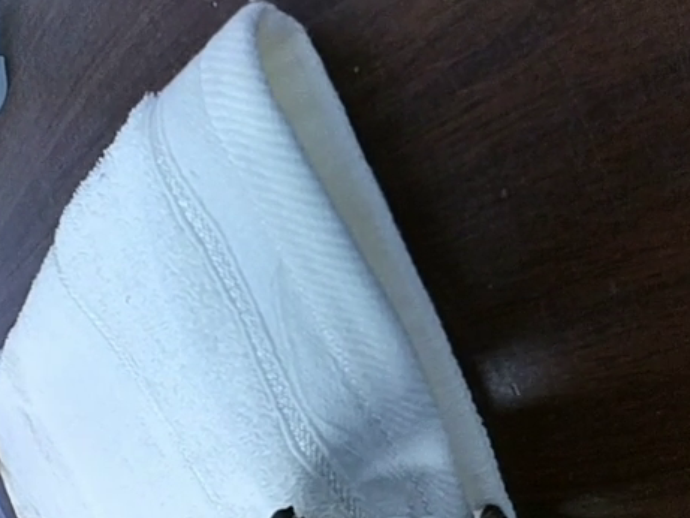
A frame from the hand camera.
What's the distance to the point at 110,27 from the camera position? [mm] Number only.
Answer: 129
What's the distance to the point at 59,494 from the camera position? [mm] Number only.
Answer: 260
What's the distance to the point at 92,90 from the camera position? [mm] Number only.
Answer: 140
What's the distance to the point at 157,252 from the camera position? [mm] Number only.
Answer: 104
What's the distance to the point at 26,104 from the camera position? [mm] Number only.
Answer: 175
